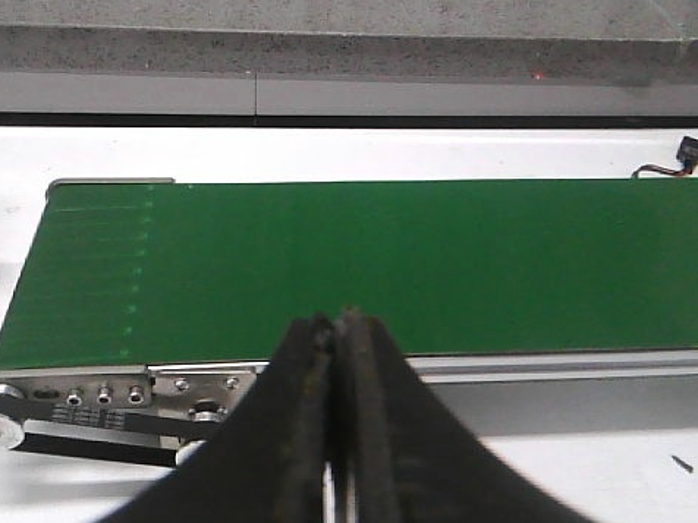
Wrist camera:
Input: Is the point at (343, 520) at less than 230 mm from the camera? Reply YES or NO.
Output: YES
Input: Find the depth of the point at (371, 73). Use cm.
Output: 61.2 cm
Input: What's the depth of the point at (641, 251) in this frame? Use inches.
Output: 17.5 in
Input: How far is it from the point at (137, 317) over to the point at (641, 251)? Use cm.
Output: 29.8 cm
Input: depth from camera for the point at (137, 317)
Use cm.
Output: 37.7 cm
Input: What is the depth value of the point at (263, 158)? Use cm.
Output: 60.8 cm
